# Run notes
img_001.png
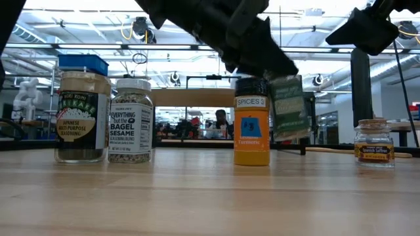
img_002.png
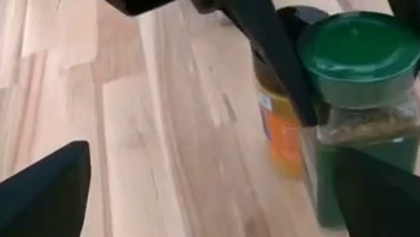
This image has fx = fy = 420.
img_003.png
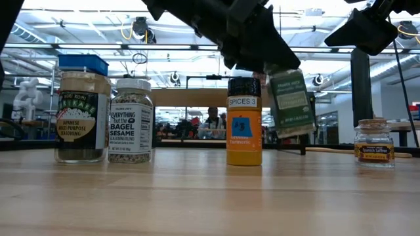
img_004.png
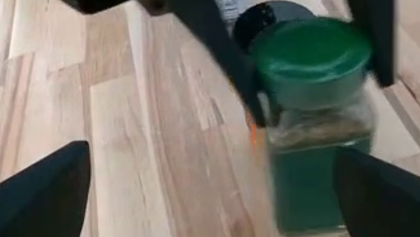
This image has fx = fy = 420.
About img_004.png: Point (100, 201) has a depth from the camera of 12.0 inches.
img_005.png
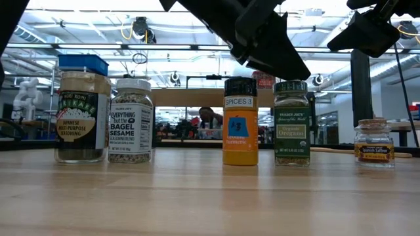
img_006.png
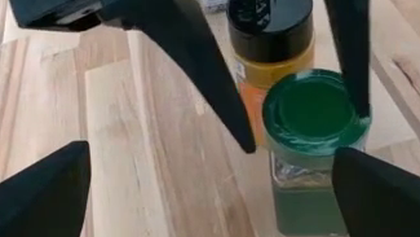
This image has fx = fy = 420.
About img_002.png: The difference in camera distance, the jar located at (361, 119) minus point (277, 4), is -8.7 inches.
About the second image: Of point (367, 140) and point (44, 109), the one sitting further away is point (44, 109).
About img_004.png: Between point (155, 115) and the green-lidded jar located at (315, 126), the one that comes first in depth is the green-lidded jar located at (315, 126).
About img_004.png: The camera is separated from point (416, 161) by 11.1 inches.
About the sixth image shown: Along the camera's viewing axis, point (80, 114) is 13.5 inches out.
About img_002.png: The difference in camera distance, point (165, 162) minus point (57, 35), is -4.6 inches.
